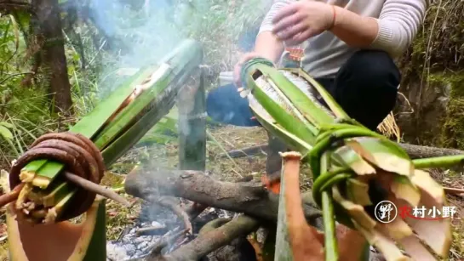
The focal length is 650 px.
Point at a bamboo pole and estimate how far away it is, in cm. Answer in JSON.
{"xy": [192, 126], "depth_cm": 159.8}
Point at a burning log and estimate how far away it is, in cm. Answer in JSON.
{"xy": [213, 193], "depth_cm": 124.2}
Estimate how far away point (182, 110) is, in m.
1.580
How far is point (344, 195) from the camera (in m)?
0.861
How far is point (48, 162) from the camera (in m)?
0.932
